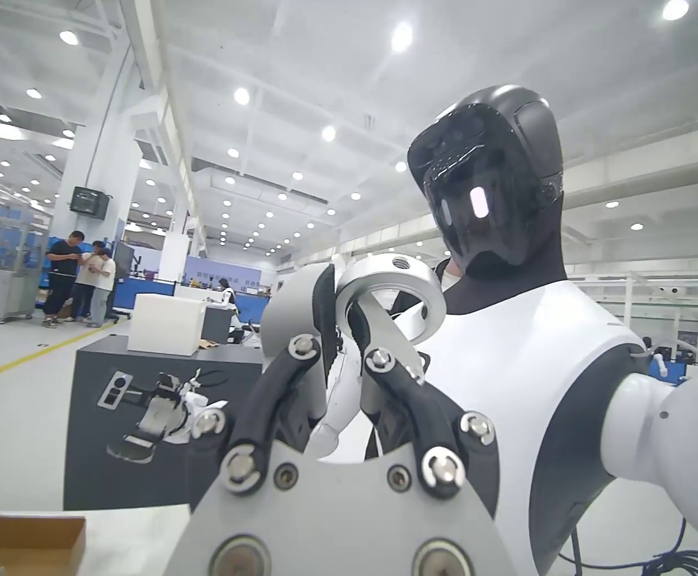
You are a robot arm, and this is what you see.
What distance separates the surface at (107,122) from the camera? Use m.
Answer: 4.051 m.
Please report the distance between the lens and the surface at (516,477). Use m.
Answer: 0.225 m.
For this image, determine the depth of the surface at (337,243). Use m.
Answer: 8.679 m.
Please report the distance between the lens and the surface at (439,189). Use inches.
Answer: 14.1 in.
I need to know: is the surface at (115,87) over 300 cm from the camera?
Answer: Yep.
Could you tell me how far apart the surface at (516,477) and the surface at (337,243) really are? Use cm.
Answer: 862.0 cm.
